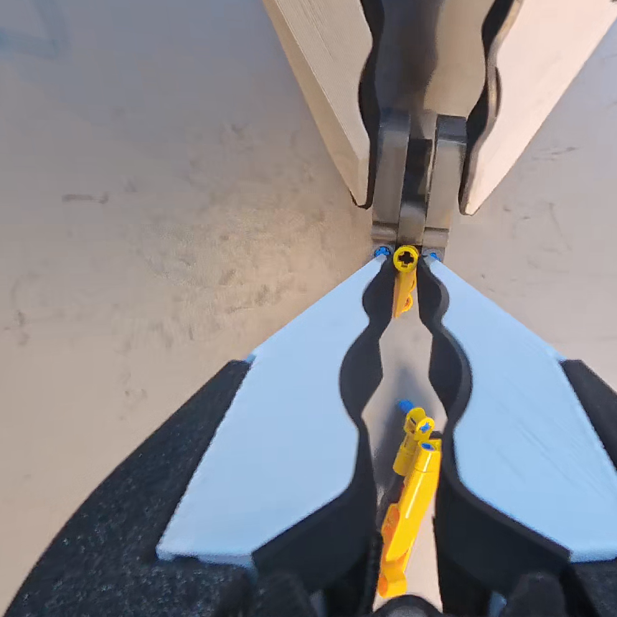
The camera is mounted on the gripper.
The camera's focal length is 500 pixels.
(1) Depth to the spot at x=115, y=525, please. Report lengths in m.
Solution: Around 0.073 meters
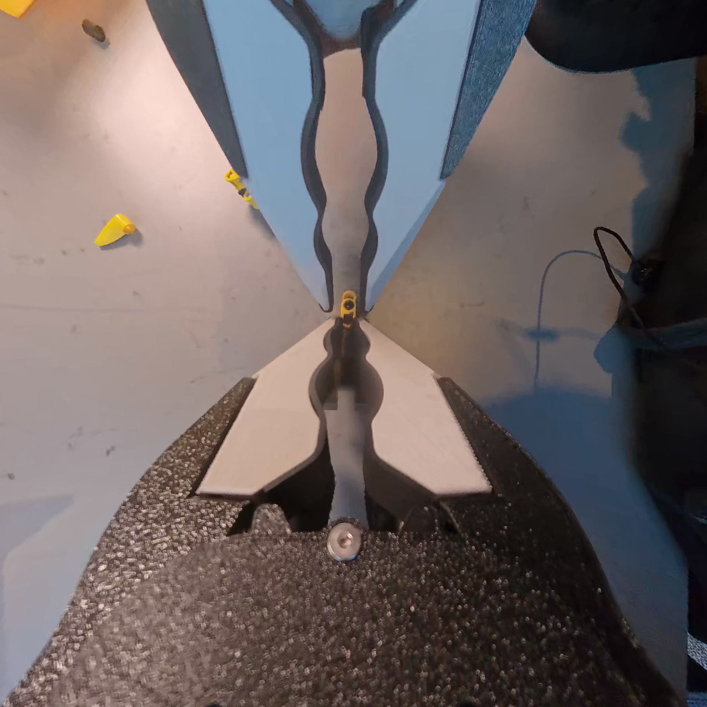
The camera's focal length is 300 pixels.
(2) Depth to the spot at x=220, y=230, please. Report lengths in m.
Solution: Around 0.174 meters
